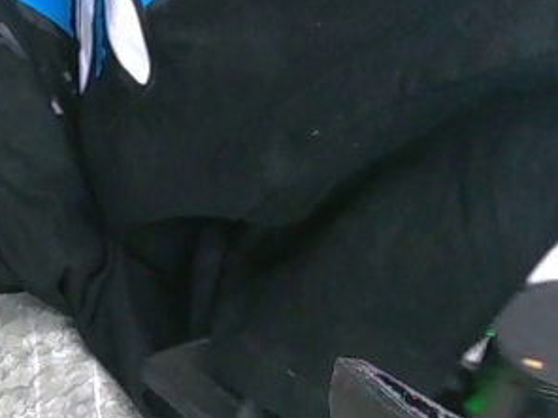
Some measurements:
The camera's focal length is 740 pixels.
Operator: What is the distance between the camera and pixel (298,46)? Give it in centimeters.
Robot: About 28.9 cm.
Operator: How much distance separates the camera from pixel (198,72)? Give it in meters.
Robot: Somewhere near 0.312 m.
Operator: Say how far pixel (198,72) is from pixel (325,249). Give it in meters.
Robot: Approximately 0.090 m.
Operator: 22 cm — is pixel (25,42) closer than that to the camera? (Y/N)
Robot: N
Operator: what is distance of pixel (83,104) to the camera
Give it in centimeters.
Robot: I'd estimate 38.2 cm.
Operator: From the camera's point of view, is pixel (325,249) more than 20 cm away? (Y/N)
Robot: Y
